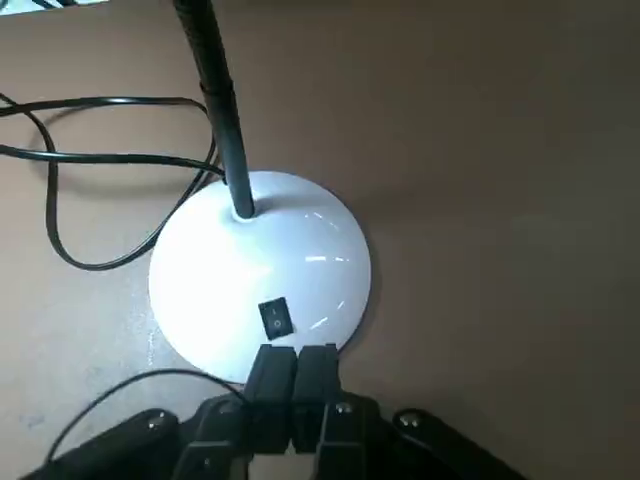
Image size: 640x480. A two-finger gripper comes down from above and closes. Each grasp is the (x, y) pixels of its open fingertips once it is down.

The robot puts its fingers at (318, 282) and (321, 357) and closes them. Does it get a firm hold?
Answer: No

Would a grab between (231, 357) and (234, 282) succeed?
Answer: No

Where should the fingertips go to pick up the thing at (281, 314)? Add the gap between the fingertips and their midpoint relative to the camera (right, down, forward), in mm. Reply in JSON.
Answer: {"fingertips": [[247, 328], [309, 310]], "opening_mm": 38, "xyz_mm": [-26, 44, 226]}

